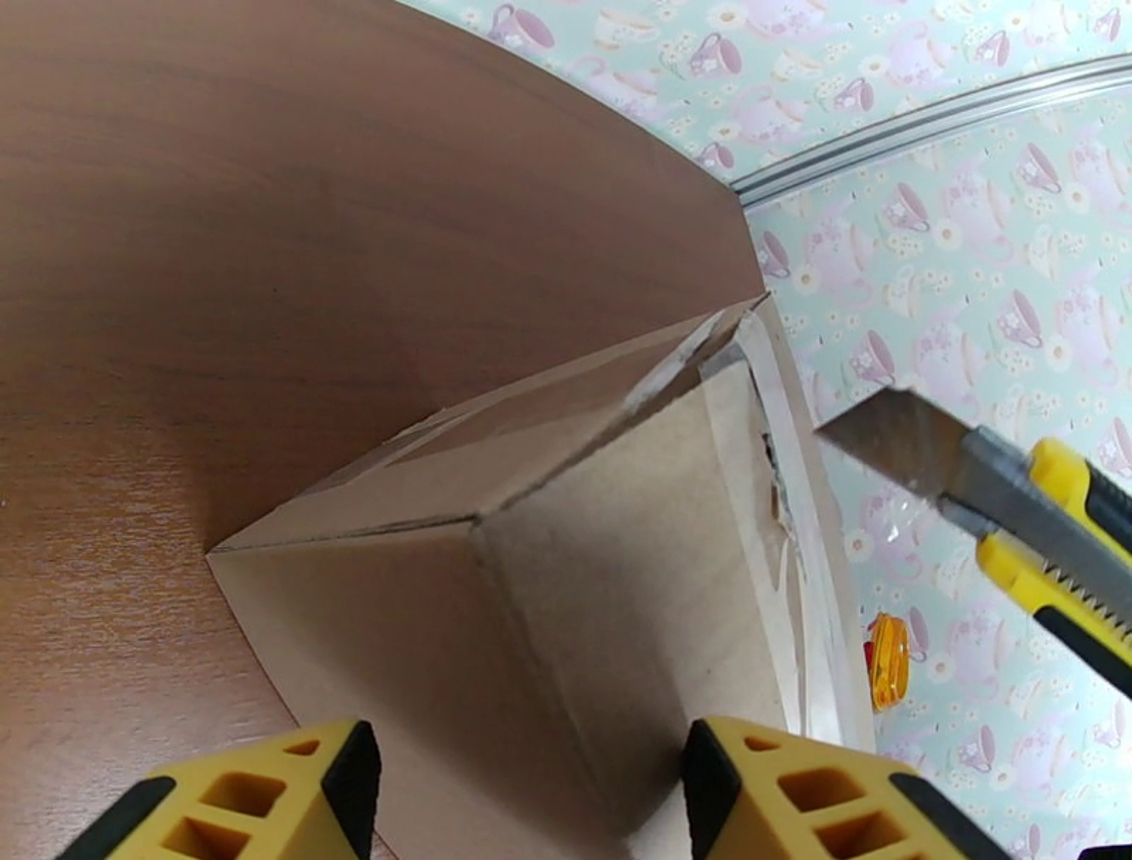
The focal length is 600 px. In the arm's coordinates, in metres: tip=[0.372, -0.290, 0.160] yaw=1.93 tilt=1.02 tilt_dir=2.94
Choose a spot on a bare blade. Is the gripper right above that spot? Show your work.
Bare blade: at (911, 442)
Where the gripper would land: (550, 737)
Gap right in the picture ≈ 0.038 m
Gap up in the picture ≈ 0.047 m
Picture right, in the arm's axes = (cos(yaw), sin(yaw)) = (cos(1.93), sin(1.93)) = (-0.352, 0.936)
Picture up, in the arm's axes = (-sin(yaw), cos(yaw)) = (-0.936, -0.352)
Move = gap right · picture right + gap up · picture up = 0.038 · (-0.352, 0.936) + 0.047 · (-0.936, -0.352) = (-0.057, 0.019) m
Target = tip + move = (0.372, -0.290) + (-0.057, 0.019) = (0.315, -0.271) m
Distance to move = √((-0.057)² + 0.019²) = 0.060 m
Lined up (within 0.02 m)? 0.060 ≥ 0.02, so no
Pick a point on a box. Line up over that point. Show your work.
Box: at (566, 566)
Where the gripper would land: (550, 737)
Gap right in the picture ≈ -0.010 m (measured parallel to the ground, though from here the point appears right of the landing spot)
Gap up in the picture ≈ 0.027 m
Picture right, in the arm's axes = (cos(yaw), sin(yaw)) = (cos(1.93), sin(1.93)) = (-0.352, 0.936)
Picture up, in the arm's axes = (-sin(yaw), cos(yaw)) = (-0.936, -0.352)
Move = gap right · picture right + gap up · picture up = -0.010 · (-0.352, 0.936) + 0.027 · (-0.936, -0.352) = (-0.022, -0.019) m
Target = tip + move = (0.372, -0.290) + (-0.022, -0.019) = (0.350, -0.309) m
Distance to move = √((-0.022)² + (-0.019)²) = 0.029 m
Lined up before moving (within 0.02 m)? 0.029 ≥ 0.02, so no
